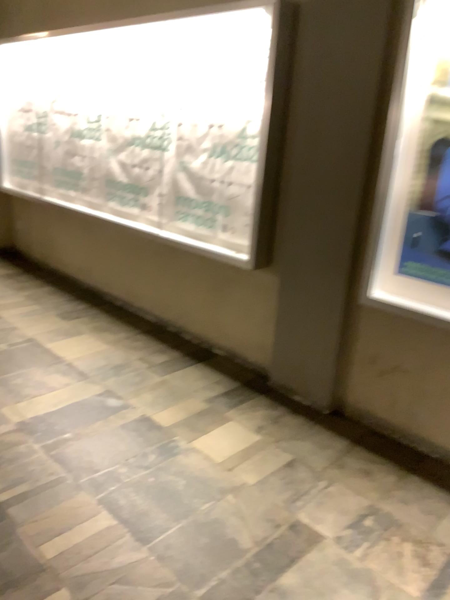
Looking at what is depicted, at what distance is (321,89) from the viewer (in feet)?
8.55

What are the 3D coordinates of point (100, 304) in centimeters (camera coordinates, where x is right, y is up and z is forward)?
(-110, -10, 450)

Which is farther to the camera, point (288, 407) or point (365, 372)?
point (288, 407)

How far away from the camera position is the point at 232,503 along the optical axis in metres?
2.18

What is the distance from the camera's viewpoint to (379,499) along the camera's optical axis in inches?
89.9

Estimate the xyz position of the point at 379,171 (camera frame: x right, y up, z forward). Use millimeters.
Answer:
(760, 597, 2459)

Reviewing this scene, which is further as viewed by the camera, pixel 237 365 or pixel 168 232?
pixel 168 232

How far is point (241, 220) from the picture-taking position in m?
3.20

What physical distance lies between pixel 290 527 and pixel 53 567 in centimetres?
92

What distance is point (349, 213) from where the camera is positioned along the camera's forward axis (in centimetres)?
264

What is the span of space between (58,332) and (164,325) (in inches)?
31.4

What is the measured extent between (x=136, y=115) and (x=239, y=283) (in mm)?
1521

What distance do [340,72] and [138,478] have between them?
7.18ft

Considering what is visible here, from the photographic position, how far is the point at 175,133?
3480mm

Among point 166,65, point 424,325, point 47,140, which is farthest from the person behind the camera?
point 47,140

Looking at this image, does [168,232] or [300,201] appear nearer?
[300,201]

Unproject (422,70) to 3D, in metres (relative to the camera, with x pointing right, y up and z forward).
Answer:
(0.89, 1.00, 2.27)

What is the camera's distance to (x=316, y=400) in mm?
2941

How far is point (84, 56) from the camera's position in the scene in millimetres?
4031

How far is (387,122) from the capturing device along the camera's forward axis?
2355 mm

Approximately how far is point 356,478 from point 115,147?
2974mm

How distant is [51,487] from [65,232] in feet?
9.93

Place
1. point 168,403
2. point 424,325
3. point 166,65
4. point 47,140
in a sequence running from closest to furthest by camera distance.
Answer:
1. point 424,325
2. point 168,403
3. point 166,65
4. point 47,140
